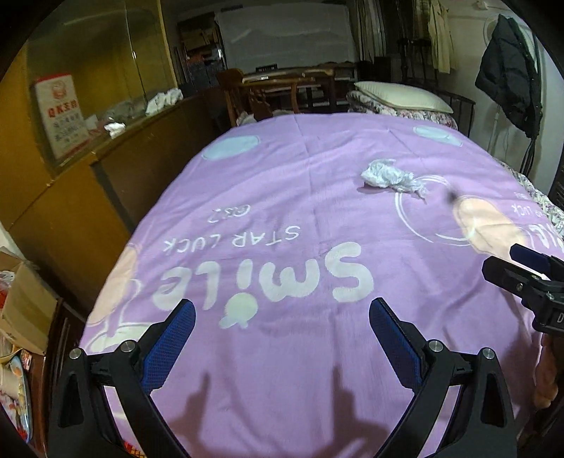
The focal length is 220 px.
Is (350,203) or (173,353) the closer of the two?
(173,353)

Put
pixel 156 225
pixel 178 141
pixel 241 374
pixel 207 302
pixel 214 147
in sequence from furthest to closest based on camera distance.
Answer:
pixel 178 141 > pixel 214 147 > pixel 156 225 > pixel 207 302 > pixel 241 374

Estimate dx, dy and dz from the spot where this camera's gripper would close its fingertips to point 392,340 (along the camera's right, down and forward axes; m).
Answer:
(0.049, 0.011, -0.049)

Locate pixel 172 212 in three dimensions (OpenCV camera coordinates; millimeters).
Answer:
(-187, -46, 332)

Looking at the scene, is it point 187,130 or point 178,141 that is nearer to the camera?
point 178,141

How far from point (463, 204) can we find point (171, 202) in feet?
1.646

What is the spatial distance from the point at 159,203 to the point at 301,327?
0.358 metres

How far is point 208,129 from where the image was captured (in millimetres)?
1111

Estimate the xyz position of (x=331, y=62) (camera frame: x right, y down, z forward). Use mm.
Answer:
(713, -2577, 2327)

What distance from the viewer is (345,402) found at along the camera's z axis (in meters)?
0.125

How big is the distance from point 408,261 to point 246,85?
3.625 ft

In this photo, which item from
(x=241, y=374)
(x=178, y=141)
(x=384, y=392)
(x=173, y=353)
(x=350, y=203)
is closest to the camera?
(x=173, y=353)

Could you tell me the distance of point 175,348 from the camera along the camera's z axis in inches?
3.25

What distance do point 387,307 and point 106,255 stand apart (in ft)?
1.759

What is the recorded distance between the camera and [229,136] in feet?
1.989

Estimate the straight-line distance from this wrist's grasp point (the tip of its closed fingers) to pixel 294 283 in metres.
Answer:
0.081

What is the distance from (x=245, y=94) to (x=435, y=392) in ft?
4.139

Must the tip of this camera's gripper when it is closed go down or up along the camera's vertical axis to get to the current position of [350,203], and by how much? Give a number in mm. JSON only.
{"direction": "up", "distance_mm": 84}

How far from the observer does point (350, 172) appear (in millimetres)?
343

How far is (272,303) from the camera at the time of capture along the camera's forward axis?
19.8 cm

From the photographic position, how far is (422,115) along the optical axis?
39.96 inches

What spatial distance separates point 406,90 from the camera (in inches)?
39.77

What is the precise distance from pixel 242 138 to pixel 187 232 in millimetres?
377

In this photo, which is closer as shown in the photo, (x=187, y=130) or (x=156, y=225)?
(x=156, y=225)

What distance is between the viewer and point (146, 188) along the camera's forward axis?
1.376 feet

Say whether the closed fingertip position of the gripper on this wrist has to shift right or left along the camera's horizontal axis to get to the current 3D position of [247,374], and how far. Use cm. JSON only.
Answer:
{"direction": "left", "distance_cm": 2.9}

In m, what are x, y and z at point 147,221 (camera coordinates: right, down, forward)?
(-0.244, -0.033, 0.335)
